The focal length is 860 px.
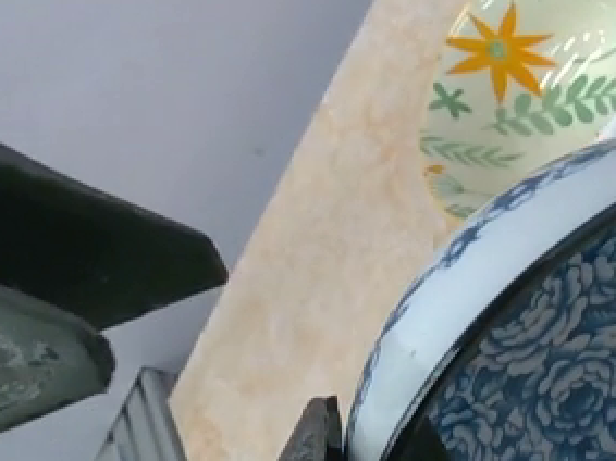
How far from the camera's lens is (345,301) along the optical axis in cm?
50.5

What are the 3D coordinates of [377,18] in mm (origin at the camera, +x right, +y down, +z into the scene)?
(49, -142, 589)

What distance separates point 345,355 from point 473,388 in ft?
1.138

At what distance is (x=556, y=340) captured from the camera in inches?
5.86

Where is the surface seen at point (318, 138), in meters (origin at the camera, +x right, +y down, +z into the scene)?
(0.009, -0.063, 0.605)

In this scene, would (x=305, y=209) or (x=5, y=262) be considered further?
(x=305, y=209)

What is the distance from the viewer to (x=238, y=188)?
69.5cm

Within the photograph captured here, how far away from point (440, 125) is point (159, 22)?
0.322 meters

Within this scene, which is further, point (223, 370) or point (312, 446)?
point (223, 370)

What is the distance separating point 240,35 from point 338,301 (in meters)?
0.238

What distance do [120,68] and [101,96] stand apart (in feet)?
0.081

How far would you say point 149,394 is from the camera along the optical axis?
71.9 centimetres

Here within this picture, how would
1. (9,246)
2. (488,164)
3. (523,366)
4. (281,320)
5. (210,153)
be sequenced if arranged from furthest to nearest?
(210,153) > (281,320) > (488,164) > (9,246) > (523,366)

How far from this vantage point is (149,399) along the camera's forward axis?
2.341 ft

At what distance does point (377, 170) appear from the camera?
1.719ft

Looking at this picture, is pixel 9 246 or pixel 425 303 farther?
pixel 9 246

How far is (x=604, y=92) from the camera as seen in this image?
343mm

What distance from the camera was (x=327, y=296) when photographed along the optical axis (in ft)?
1.720

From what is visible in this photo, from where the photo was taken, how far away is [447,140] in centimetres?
36.5

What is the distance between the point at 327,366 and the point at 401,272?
0.251 feet

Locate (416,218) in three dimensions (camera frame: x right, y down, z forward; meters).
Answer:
(0.061, -0.006, 0.471)

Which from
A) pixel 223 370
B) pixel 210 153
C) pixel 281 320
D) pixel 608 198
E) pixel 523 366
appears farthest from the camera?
pixel 210 153

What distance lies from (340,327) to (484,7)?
0.212 meters
